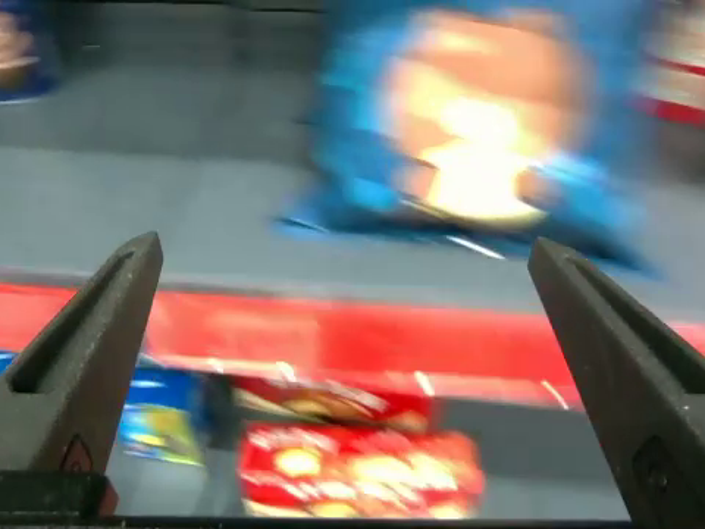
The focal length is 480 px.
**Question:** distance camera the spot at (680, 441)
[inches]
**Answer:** 3.0 inches.

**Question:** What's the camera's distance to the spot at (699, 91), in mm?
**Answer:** 367 millimetres.

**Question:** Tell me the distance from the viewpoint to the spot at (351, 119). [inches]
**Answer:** 9.8 inches.

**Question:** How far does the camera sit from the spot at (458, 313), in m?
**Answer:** 0.246 metres.

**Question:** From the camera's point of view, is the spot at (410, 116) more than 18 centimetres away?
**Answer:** Yes.

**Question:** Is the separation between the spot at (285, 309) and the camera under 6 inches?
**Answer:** No.

